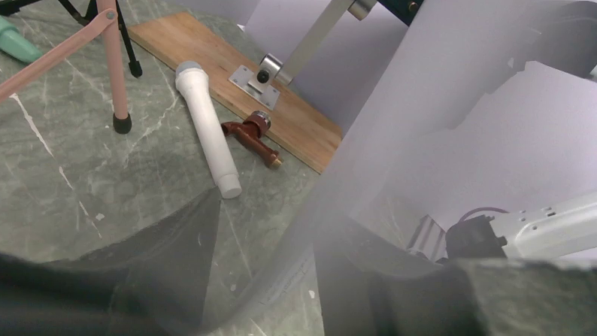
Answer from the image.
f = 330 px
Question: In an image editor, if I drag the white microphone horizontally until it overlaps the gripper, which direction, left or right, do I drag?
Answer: right

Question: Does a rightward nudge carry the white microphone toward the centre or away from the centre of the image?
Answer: toward the centre

